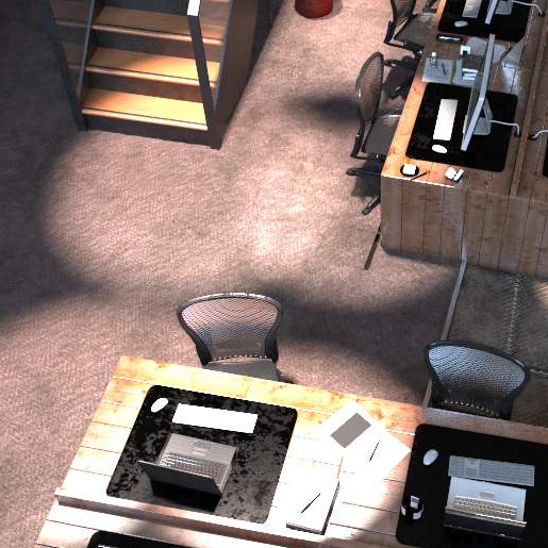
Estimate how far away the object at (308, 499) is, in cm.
475.8
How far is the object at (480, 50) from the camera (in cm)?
731.7
